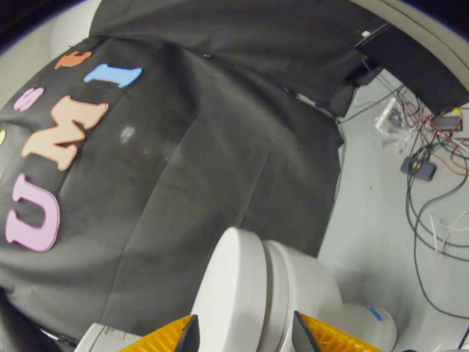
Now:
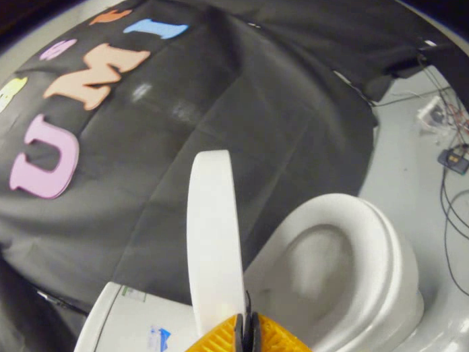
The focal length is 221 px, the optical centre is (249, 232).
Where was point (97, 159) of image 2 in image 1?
[76, 216]
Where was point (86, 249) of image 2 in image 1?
[78, 296]
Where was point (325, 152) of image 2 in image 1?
[290, 183]
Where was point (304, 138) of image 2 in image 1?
[265, 173]
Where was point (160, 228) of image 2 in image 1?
[138, 276]
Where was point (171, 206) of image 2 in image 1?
[145, 255]
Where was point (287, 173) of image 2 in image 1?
[252, 211]
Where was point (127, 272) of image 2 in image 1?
[114, 315]
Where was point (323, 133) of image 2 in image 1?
[285, 165]
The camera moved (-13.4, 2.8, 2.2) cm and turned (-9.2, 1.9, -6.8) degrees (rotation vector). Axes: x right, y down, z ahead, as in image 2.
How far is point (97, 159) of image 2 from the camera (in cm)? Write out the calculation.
In image 1: (76, 216)
Lens distortion: too large to triangulate
Depth by eye: about 53.1 cm
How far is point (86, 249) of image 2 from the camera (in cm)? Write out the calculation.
In image 1: (78, 296)
Lens distortion: too large to triangulate
Depth by eye: about 57.9 cm
